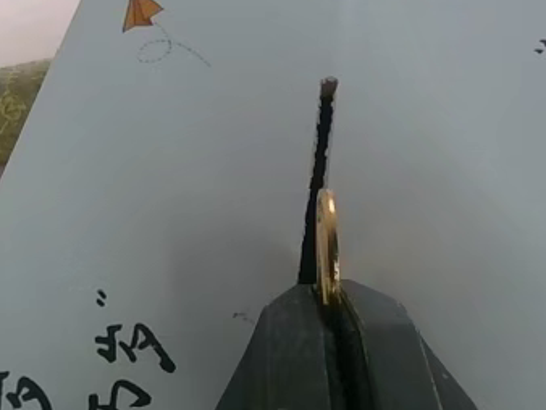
The gold coin near 325,249 and the surface at 382,328: distance? Tell me briefly. Best guess: 0.8 inches.
Estimate the distance between the camera and the surface at 12,338. Tell me briefly. 4.2 inches.
Could you estimate how far the gold coin near 325,249 is from the camera? Tell me briefly. 3.9 inches.
What distance is the surface at 193,149 from the camera at? Tell me briefly. 5.1 inches or so.
Say the depth of the surface at 239,247. Answer in a sentence. The depth is 4.5 inches.
Seen from the camera, which is farther off, the surface at 382,328 or the surface at 265,75? Answer in a sentence. The surface at 265,75, it's more distant.
Let me know the depth of the surface at 436,71. Answer in a sentence. The surface at 436,71 sits about 5.5 inches away.
Camera distance of the surface at 306,31? Tell me briefly. Somewhere near 5.8 inches.
